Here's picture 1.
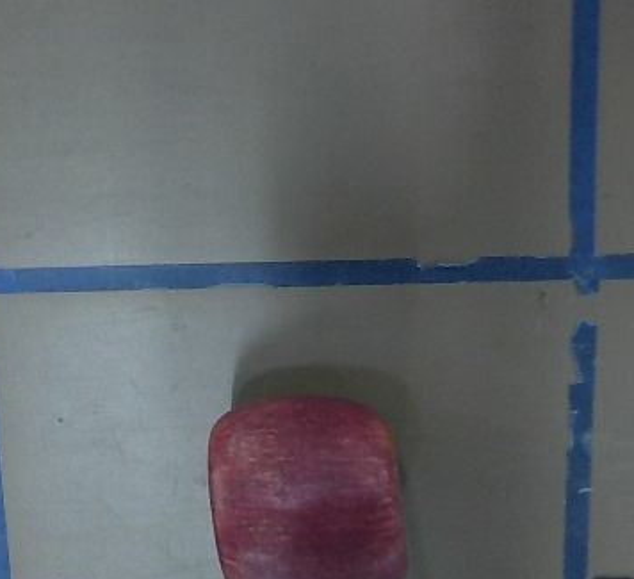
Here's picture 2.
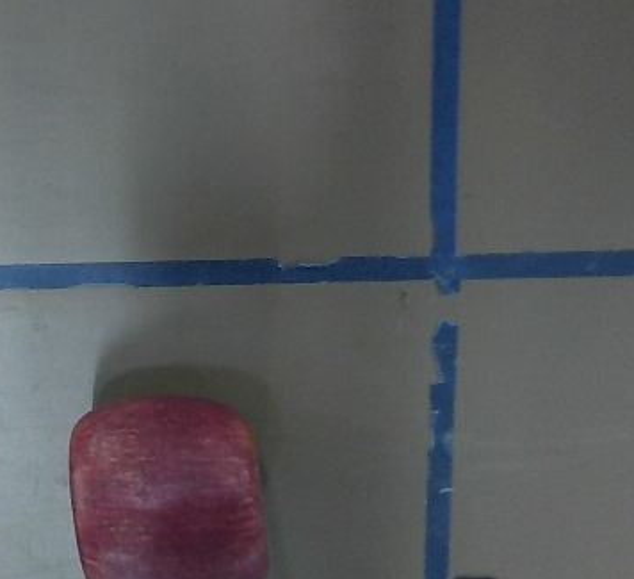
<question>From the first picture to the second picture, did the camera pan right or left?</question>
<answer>right</answer>
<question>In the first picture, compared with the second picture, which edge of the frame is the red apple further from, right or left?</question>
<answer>left</answer>
